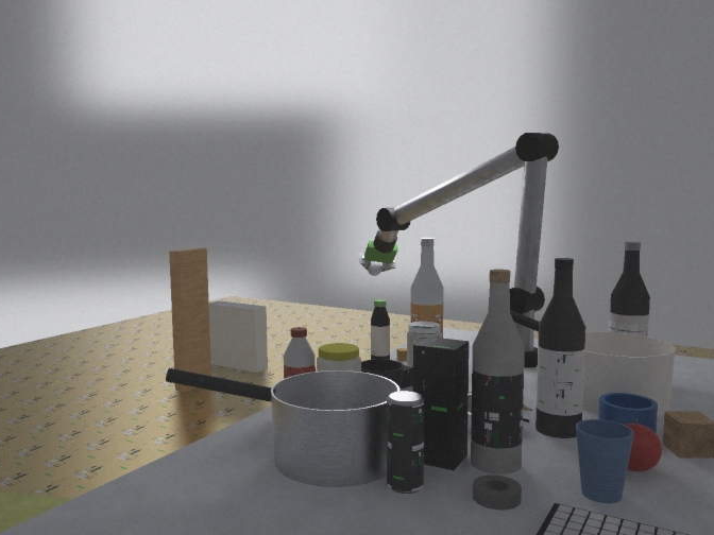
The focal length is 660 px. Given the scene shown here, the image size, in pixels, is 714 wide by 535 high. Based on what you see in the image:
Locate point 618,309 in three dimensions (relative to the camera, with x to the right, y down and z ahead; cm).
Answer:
(54.9, 8.9, 142.0)

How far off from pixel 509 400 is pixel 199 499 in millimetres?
466

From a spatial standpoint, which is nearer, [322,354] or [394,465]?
[394,465]

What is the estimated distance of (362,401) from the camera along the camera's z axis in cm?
112.2

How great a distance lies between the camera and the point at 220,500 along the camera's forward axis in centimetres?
90.7

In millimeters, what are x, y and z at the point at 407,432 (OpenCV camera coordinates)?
(69, 228, 917)

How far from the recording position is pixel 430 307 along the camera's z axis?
5.028 feet

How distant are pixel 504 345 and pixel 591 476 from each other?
207 millimetres

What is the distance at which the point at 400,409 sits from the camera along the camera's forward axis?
914 millimetres

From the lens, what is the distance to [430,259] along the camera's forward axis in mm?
1542

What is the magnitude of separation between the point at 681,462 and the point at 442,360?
0.41 m

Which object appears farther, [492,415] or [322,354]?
[322,354]

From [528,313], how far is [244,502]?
34.69 inches

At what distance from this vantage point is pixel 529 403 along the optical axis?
4.297 ft

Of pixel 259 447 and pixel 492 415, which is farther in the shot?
pixel 259 447

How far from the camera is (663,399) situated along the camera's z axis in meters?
1.25

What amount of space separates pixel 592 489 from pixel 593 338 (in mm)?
550

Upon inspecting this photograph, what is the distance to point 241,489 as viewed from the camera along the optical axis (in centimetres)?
93.9

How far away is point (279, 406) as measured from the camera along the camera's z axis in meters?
0.97

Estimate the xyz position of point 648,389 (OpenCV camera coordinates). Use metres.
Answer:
(0.528, 0.221, 1.229)

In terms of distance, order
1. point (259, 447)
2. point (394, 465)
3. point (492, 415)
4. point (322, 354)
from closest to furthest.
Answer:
point (394, 465) → point (492, 415) → point (259, 447) → point (322, 354)

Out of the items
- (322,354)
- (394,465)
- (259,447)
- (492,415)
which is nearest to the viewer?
(394,465)

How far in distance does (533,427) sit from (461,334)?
0.71m
